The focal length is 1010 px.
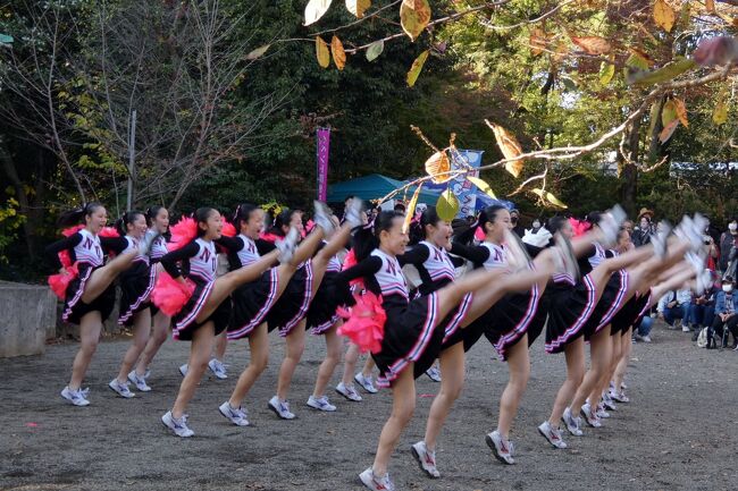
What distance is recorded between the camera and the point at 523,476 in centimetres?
663

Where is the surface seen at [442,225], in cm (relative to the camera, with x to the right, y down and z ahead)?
(52, -14, 717)

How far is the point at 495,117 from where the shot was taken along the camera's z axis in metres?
26.3

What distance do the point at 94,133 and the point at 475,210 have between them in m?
8.88

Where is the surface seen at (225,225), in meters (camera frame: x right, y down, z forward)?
(-1.24, -0.18, 8.70)

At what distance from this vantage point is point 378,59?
805 inches

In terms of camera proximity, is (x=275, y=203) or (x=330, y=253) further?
(x=275, y=203)

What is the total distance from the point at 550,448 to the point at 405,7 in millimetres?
4925

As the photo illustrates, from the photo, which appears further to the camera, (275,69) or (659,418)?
(275,69)

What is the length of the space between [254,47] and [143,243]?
9.97 m

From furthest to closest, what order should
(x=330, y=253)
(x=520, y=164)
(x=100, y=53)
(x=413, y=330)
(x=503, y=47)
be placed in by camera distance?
(x=503, y=47), (x=100, y=53), (x=330, y=253), (x=413, y=330), (x=520, y=164)

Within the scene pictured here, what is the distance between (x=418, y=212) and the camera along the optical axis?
33.4 feet

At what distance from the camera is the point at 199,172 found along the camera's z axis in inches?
566

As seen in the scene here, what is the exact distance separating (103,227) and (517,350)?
13.8 feet

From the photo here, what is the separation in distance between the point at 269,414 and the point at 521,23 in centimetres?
483

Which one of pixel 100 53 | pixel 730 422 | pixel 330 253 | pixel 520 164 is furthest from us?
pixel 100 53

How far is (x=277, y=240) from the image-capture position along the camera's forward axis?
28.4 feet

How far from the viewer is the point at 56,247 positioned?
350 inches

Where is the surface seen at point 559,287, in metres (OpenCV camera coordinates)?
(1.53, 0.34, 8.11)

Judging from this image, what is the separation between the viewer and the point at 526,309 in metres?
7.28

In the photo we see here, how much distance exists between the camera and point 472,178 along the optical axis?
3.64m

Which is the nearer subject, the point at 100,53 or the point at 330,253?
the point at 330,253

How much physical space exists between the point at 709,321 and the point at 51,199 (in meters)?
11.5
